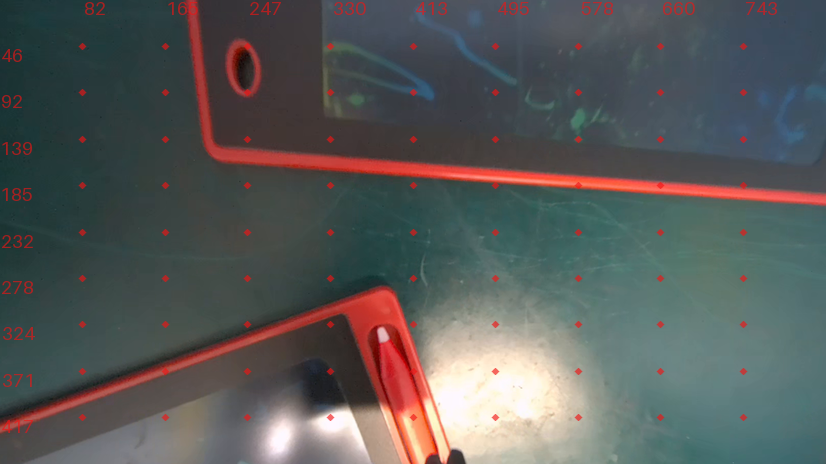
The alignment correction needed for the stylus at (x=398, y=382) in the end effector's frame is 0.6 inches to the left and 0.3 inches up.
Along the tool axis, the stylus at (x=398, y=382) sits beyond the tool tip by 0.7 inches.
